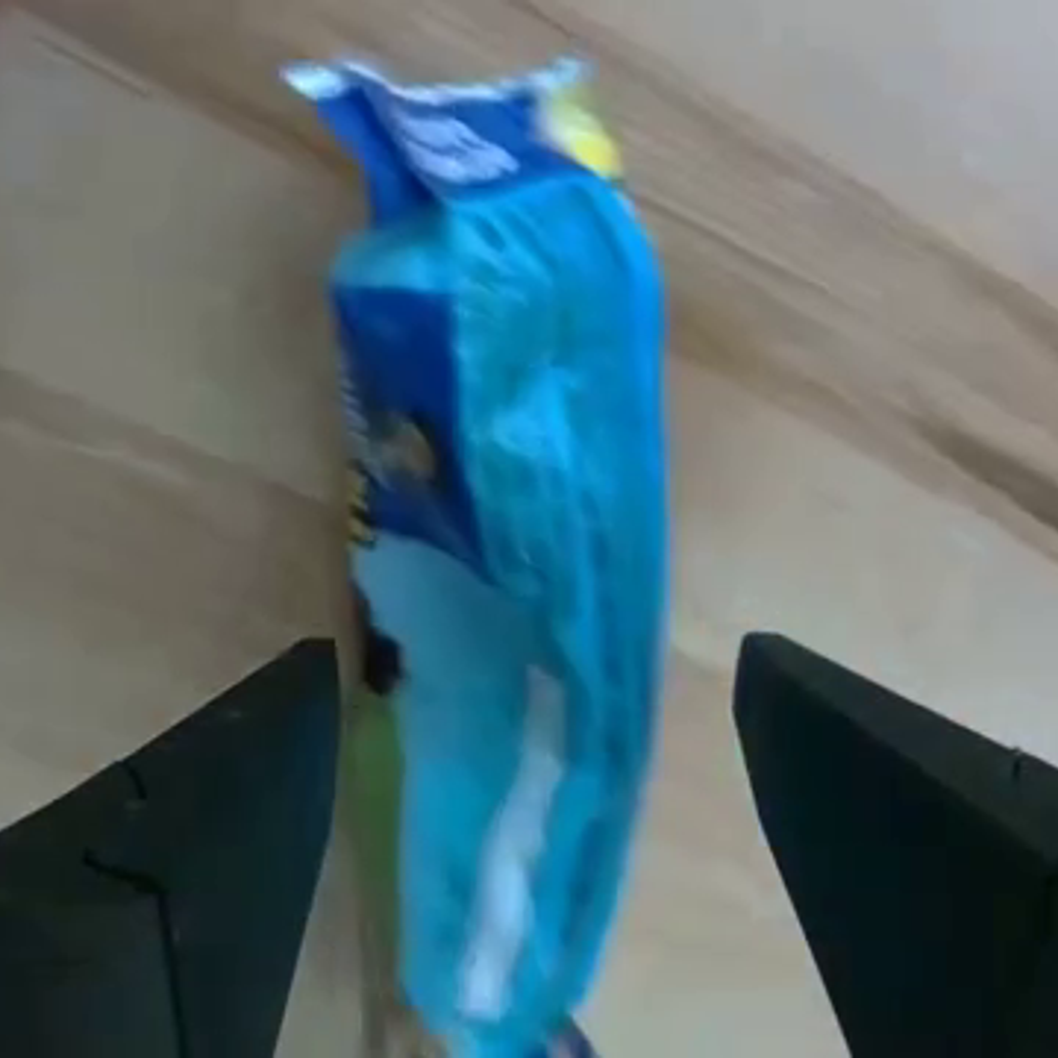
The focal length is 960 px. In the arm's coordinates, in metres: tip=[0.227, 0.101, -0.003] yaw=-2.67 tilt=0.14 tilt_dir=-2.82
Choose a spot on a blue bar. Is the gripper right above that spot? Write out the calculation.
Blue bar: pixel (506, 559)
Where the gripper would land: (563, 686)
Offset right in the image: about -0.009 m
Offset up in the image: about 0.022 m
Image right, in the arm's axes = (cos(yaw), sin(yaw)) = (cos(-2.67), sin(-2.67)) = (-0.891, -0.454)
Image up, in the arm's axes = (-sin(yaw), cos(yaw)) = (0.454, -0.891)
Move = offset right * image right + offset up * image up = -0.009 * (-0.891, -0.454) + 0.022 * (0.454, -0.891) = (0.018, -0.016) m
Goal = tip + move = (0.227, 0.101) + (0.018, -0.016) = (0.245, 0.085) m
Length of the move = sqrt(0.018^2 + (-0.016)^2) = 0.024 m
Lined up (within 0.02 m)? 0.024 >= 0.02, so no
